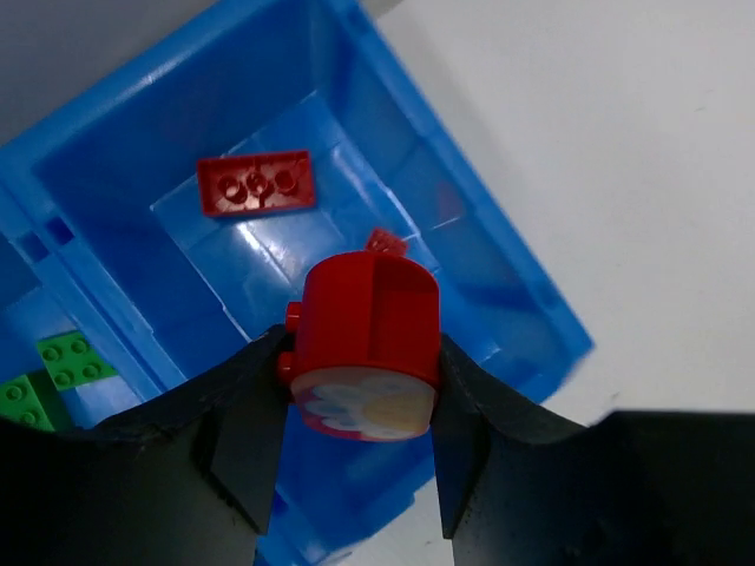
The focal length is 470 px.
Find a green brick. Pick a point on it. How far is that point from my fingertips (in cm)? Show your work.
Where the fingertips would meet: at (358, 339), depth ≈ 14.9 cm
Green brick: at (72, 362), depth ≈ 26.6 cm
Ahead = object depth - fingertip depth = 26.6 - 14.9 = 11.7 cm
Right of the fingertips ≈ -17.1 cm
Down from the fingertips ≈ 2.7 cm
Distance = √(ahead² + right² + down²) = √(11.7² + (-17.1)² + 2.7²) = 20.9 cm
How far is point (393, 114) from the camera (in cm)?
20.7
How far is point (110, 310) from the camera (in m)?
0.177
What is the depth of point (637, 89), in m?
0.322
